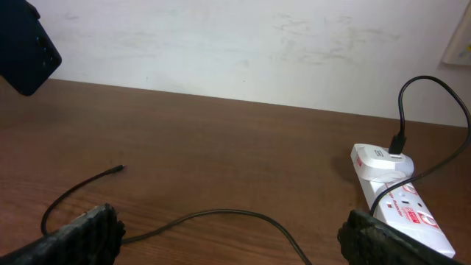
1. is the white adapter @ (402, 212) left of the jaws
nope
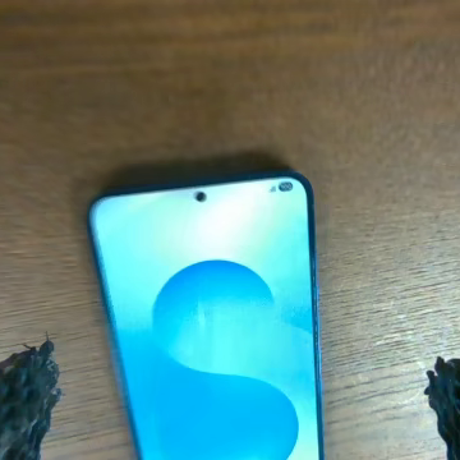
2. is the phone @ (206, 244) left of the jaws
yep
